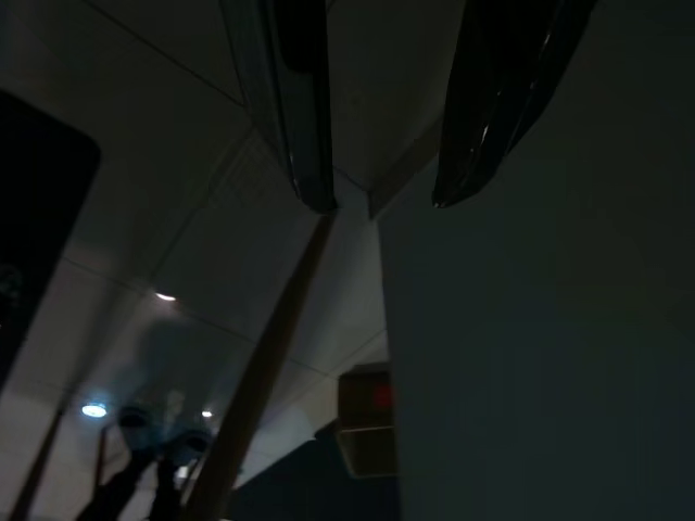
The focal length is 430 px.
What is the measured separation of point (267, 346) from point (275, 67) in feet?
1.963

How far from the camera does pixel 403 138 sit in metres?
0.849

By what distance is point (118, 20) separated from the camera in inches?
28.83

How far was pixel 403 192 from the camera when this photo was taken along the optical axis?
0.845 meters

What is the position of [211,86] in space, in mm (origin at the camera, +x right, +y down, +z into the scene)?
(-238, -321, 784)

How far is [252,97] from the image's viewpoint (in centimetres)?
7.6

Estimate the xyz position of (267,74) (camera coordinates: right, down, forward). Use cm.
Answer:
(-1.2, -2.9, 6.7)

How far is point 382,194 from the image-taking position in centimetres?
90.7

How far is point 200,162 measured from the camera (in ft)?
2.847

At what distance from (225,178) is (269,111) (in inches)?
33.90

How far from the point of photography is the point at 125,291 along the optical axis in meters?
1.088

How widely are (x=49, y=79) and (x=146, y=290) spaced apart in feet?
1.642

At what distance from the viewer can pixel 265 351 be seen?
634 mm

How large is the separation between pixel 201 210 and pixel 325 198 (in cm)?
88.1

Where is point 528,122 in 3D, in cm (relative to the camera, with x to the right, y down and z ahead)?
(3.3, -2.5, 7.7)

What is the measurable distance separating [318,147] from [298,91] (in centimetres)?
1.4

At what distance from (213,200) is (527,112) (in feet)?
2.982

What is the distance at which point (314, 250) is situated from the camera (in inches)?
32.72
